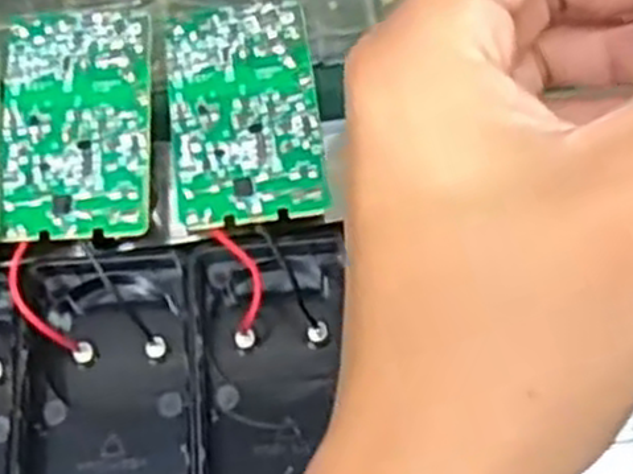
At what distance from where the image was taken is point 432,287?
167 millimetres

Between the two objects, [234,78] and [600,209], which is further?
[234,78]

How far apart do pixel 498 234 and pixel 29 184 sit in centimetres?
12.5

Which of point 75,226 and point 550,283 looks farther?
point 75,226

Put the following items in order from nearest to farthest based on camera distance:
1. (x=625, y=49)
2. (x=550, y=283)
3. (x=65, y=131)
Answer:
(x=550, y=283) < (x=625, y=49) < (x=65, y=131)

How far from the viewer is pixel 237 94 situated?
0.806 ft

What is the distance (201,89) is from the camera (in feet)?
0.809

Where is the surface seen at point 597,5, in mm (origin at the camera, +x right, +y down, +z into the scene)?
(61, -50, 211)

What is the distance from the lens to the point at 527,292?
6.42 inches

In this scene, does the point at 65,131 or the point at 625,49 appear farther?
the point at 65,131

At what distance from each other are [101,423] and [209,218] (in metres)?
0.060

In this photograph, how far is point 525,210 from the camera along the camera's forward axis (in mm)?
166

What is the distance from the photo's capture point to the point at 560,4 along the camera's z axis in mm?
213

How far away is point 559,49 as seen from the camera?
0.736 feet

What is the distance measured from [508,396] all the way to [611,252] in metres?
0.030

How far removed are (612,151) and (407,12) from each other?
0.153 ft

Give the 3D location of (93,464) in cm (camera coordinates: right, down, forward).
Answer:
(-5.5, 5.6, 24.2)

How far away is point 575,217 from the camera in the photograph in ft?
0.540

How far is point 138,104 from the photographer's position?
0.805 ft

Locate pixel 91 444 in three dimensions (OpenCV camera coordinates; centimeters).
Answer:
(-5.6, 5.1, 24.4)

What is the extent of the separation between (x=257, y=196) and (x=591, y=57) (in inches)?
3.28

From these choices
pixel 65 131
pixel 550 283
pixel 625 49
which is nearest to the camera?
pixel 550 283
